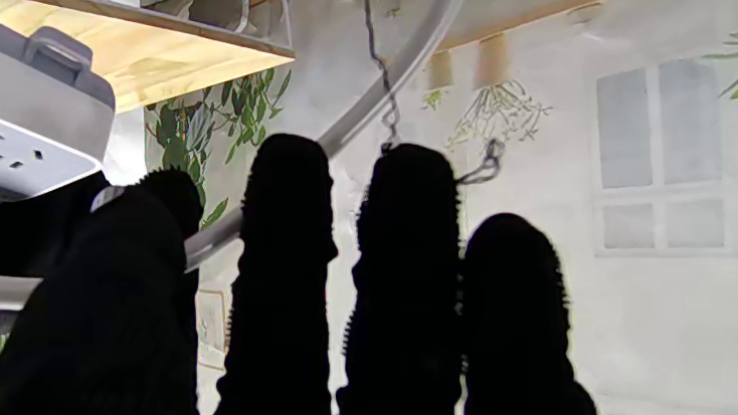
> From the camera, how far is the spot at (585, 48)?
52.0 cm
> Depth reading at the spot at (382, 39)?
65.9 cm
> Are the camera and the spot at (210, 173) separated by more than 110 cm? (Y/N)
N
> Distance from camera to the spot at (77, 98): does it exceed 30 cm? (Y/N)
N
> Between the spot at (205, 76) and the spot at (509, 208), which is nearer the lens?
The spot at (205, 76)
